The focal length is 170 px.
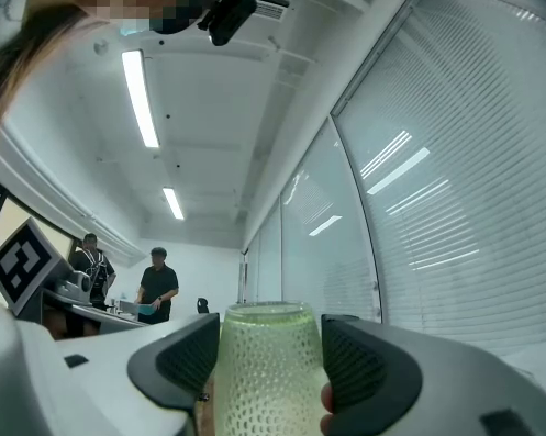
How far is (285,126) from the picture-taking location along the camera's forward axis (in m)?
2.071

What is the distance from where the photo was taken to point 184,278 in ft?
11.739

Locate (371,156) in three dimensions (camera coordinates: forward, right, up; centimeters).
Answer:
(70.7, 46.8, 29.9)

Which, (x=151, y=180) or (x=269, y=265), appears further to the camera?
(x=151, y=180)

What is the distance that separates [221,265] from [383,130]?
410.9 cm

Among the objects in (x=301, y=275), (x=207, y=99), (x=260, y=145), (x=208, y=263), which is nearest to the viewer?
(x=301, y=275)

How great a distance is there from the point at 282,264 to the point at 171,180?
8.917 feet

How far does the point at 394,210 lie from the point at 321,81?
4.370 feet

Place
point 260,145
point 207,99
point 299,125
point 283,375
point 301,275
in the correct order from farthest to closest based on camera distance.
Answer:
1. point 260,145
2. point 207,99
3. point 299,125
4. point 301,275
5. point 283,375

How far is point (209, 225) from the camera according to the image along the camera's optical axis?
4343 millimetres

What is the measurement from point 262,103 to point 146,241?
4.192 m

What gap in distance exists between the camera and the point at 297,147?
1.584 meters

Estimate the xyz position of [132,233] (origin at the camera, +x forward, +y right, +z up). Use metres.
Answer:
(3.400, -3.527, -0.322)

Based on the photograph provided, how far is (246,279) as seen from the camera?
3.423 metres

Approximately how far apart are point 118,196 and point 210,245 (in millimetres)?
2452

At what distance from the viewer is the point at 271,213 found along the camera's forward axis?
2213 mm

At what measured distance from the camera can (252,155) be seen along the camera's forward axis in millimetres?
2529

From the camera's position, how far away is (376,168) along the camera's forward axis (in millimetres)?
679

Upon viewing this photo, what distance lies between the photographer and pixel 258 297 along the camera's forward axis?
2309 millimetres

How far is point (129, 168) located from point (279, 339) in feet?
12.480

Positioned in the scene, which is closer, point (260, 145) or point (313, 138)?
point (313, 138)

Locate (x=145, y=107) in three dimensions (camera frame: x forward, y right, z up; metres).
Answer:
(1.262, -1.262, 1.143)

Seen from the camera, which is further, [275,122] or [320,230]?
[275,122]
